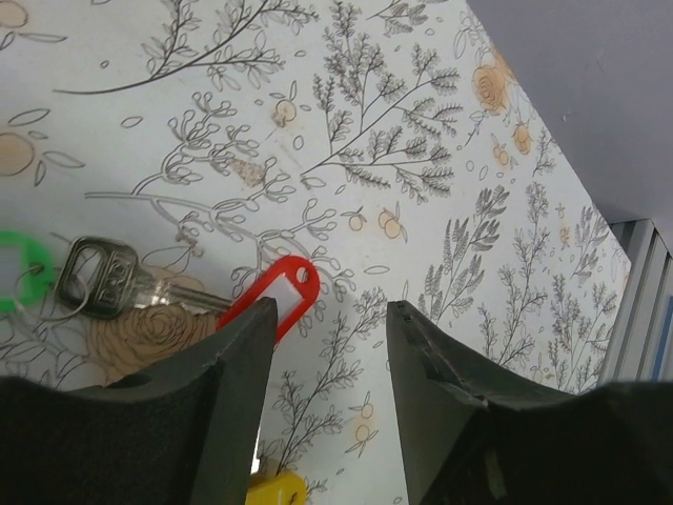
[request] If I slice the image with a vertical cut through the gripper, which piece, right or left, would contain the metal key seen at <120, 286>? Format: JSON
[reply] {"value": "left"}
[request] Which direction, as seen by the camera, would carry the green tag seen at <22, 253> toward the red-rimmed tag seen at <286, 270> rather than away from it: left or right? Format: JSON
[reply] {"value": "right"}
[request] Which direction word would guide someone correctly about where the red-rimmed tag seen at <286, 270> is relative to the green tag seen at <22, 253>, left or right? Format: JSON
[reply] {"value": "right"}
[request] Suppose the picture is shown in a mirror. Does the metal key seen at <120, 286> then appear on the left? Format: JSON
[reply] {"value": "no"}
